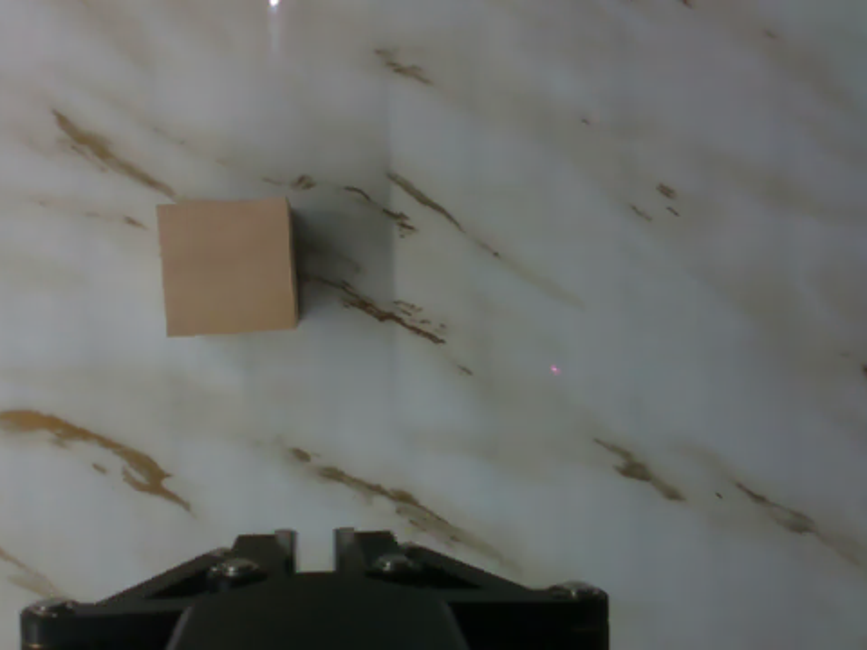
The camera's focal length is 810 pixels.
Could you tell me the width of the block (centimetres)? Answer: Around 5.6 centimetres.
